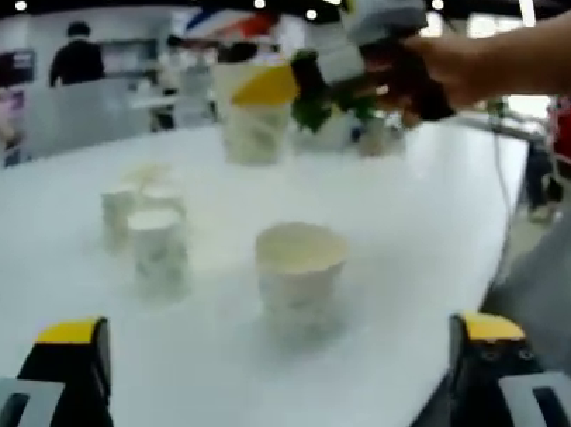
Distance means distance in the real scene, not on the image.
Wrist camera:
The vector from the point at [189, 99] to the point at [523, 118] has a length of 147 inches.
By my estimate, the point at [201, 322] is 10 inches from the camera.
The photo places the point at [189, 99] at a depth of 108 inches.
